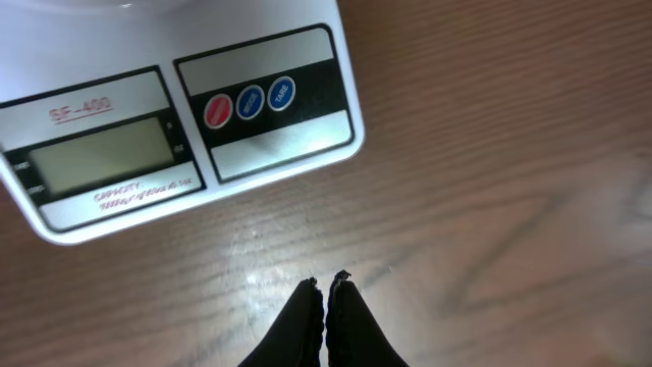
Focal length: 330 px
Which is nearest the camera out of pixel (354, 317) and pixel (471, 96)? pixel (354, 317)
Looking at this photo, what's the depth of pixel (571, 70), in inches? Digits only. 7.7
From the camera's point of view, which is nearer: pixel (72, 271) or pixel (514, 248)? pixel (72, 271)
Estimate the distance from the camera to pixel (90, 185). I need it in inches. Digits only. 5.5
Checking: how far is pixel (162, 37) from my camera right now, in inches? Digits only. 5.1
